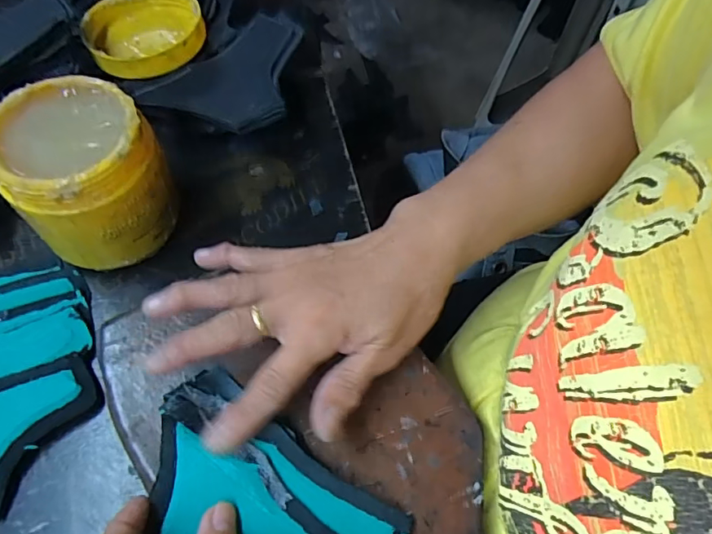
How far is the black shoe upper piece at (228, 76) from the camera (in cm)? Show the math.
Edge pixels: (141, 107), (291, 18)
Real size ≈ 13.6 cm
Size in pixels = √((291 − 141)² + (107 − 18)²) = 174 px
Focal length ≈ 500 px
Depth = focal length × real size / size in pixels = 500 × 13.6 / 174 = 39.1 cm
